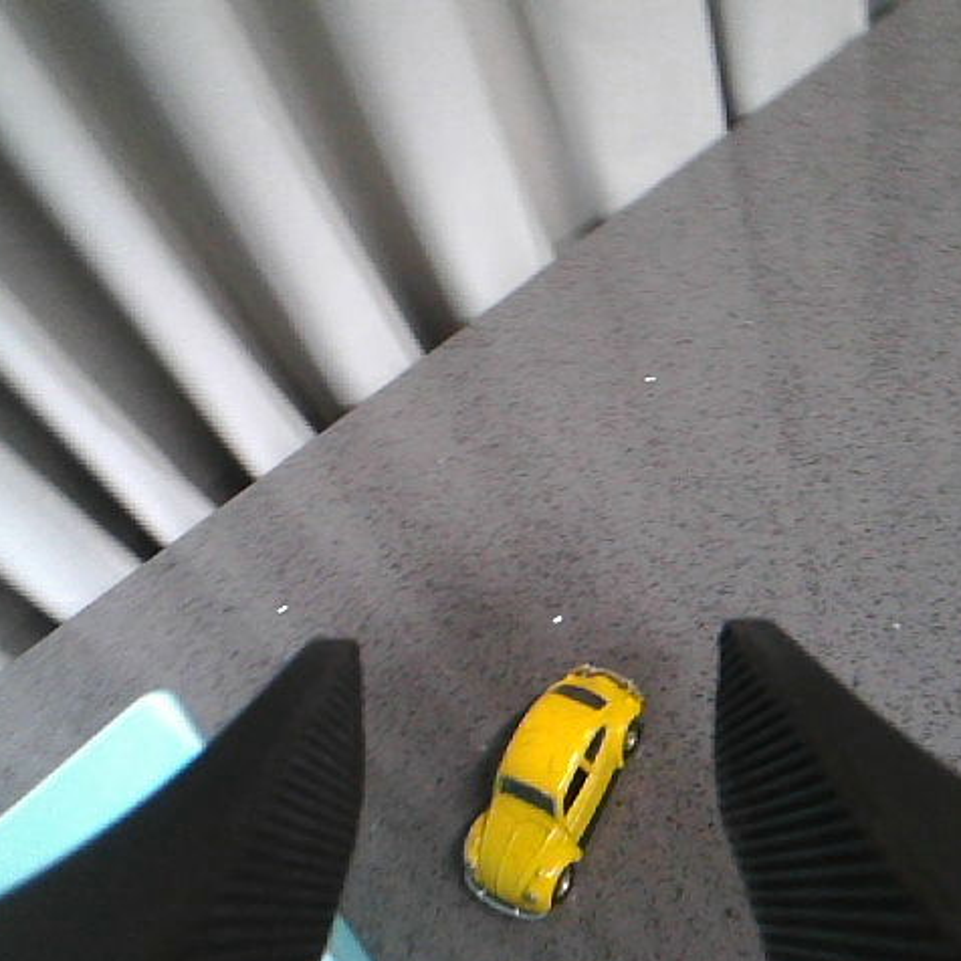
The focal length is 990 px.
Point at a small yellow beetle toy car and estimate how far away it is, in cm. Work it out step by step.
Pixel: (574, 737)
Edge pixels: (496, 909), (606, 671)
Size in pixels = √((606 - 496)² + (909 - 671)²) = 262 px
Physical size ≈ 11.6 cm
Distance from the camera = focal length · physical size / size in pixels = 990 · 11.6 / 262 = 43.8 cm
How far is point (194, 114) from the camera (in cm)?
54.0
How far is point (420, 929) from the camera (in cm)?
45.5
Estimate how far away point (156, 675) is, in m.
0.60
